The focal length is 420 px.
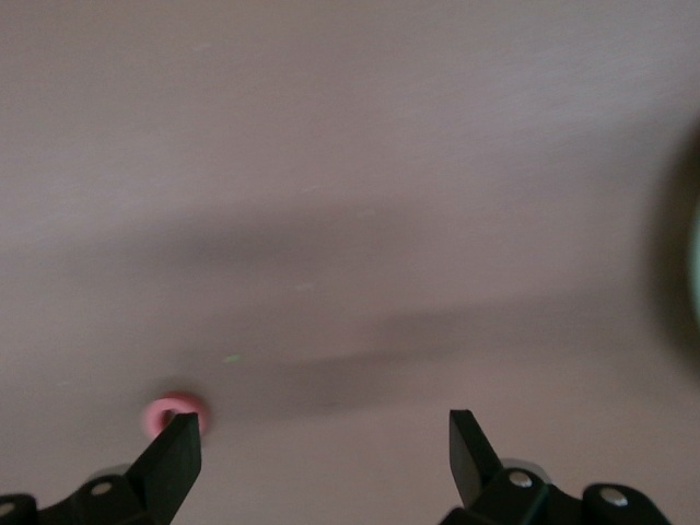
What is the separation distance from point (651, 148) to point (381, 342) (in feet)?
0.55

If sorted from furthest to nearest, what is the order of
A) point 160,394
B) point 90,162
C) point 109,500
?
1. point 160,394
2. point 90,162
3. point 109,500

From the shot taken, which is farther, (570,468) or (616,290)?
(570,468)

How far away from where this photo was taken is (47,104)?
0.722 ft

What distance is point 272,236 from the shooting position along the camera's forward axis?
226mm

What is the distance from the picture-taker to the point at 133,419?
256 mm

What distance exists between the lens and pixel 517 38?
19.8 cm

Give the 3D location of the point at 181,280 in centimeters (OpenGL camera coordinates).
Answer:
(-9.5, -0.9, -23.5)

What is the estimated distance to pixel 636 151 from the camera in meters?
0.20

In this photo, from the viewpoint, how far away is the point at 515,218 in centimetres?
21.5

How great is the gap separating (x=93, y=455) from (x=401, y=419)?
0.20 metres

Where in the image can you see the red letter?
[166,412]

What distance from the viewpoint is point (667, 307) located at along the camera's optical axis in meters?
0.22

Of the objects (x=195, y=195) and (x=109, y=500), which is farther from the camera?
(x=195, y=195)

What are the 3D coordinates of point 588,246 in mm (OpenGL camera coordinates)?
(121, 9, -215)

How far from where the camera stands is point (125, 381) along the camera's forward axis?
0.25 m

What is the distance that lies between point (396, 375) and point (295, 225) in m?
0.10

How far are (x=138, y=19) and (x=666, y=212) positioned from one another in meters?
0.28
